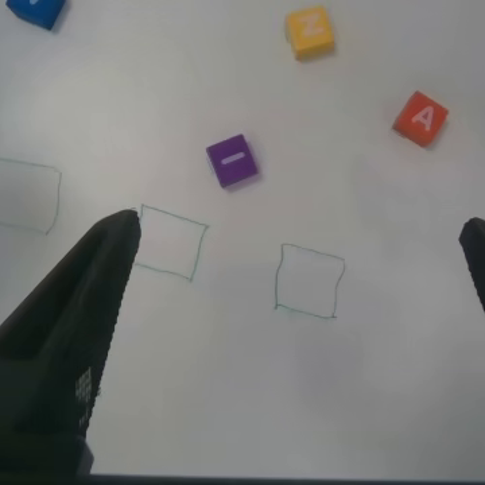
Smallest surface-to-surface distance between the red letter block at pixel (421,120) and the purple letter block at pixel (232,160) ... 10.9 cm
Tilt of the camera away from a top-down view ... 3 deg
